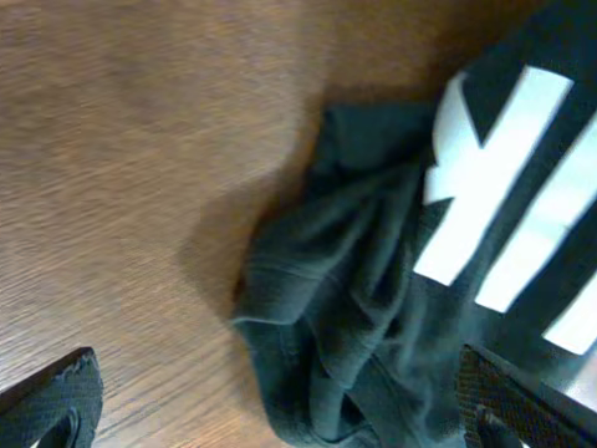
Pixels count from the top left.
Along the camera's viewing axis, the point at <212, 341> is 17 centimeters out.
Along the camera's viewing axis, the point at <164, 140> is 14 centimeters out.
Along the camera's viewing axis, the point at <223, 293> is 17 centimeters out.
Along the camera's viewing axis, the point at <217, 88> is 14 centimeters out.
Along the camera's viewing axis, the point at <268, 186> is 16 centimeters out.
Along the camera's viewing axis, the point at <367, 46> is 17 centimeters out.
